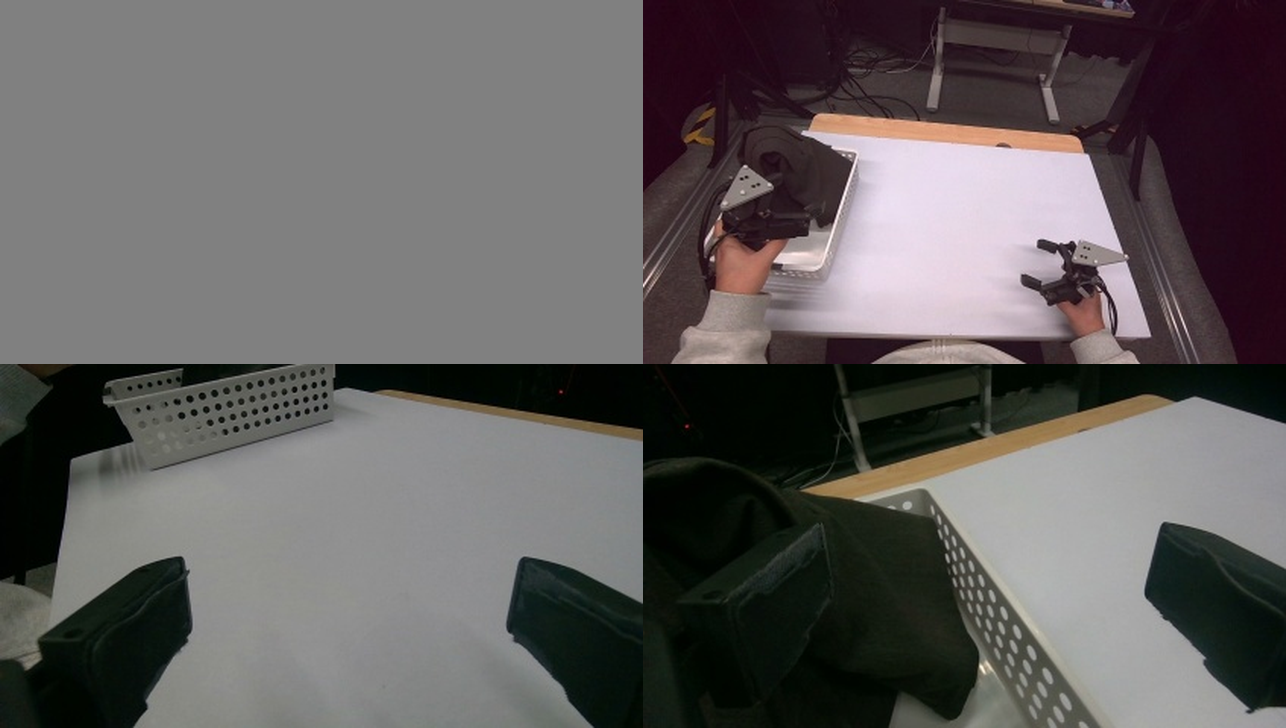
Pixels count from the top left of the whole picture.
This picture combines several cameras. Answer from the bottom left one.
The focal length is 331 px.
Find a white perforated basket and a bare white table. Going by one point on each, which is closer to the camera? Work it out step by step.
White perforated basket: pixel (228, 410), depth ≈ 40.3 cm
Bare white table: pixel (394, 539), depth ≈ 23.7 cm
Comparison: 23.7 < 40.3
Closer: bare white table
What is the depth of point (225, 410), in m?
0.401
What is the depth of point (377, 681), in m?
0.150
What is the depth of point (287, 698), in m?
0.148
